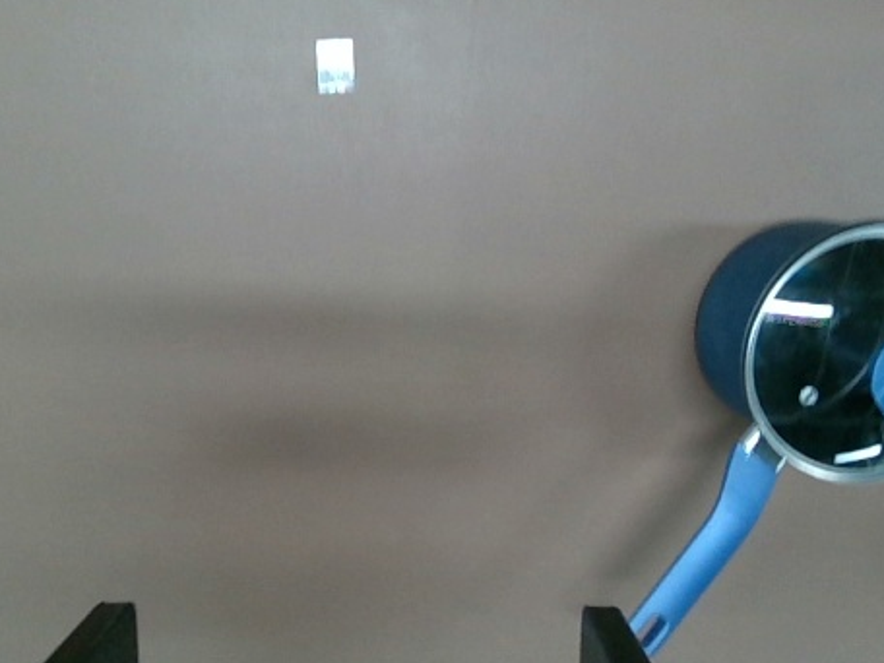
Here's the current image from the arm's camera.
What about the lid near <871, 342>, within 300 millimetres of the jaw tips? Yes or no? no
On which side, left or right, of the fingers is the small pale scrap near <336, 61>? left
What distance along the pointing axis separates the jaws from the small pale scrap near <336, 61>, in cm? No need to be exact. roughly 36 centimetres
